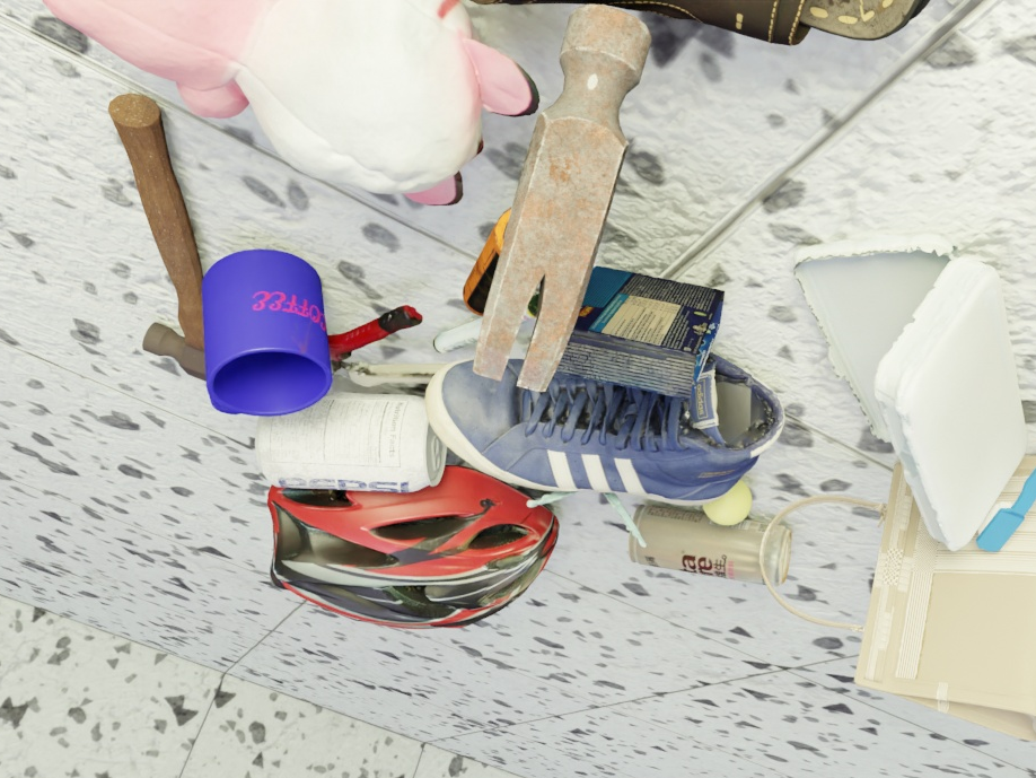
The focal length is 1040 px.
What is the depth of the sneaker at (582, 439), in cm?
68.7
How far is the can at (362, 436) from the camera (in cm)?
82.9
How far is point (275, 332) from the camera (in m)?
0.673
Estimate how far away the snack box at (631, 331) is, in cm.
56.4
